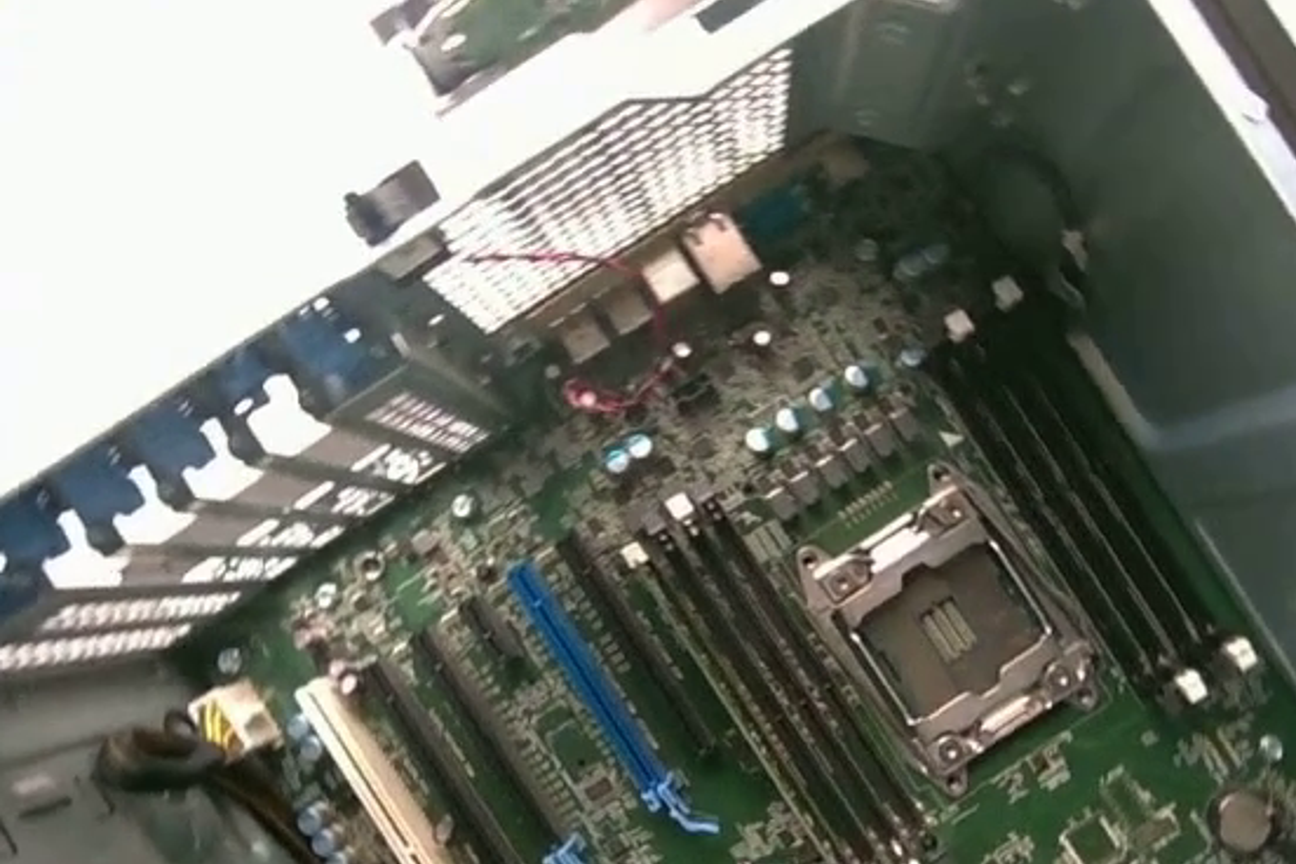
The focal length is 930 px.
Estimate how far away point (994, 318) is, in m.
0.330
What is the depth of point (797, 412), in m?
0.332
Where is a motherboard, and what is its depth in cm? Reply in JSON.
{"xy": [848, 595], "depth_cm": 32.5}
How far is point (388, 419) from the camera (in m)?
0.249
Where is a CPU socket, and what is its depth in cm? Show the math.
Position in the image: (942, 611)
Edges: (885, 529), (1022, 726)
Size in the image = sqrt((1022 - 885)**2 + (726 - 529)**2) = 240 px
True size ~ 8.4 cm
Depth = focal length * true size / size in the image = 930 * 8.4 / 240 = 32.5 cm
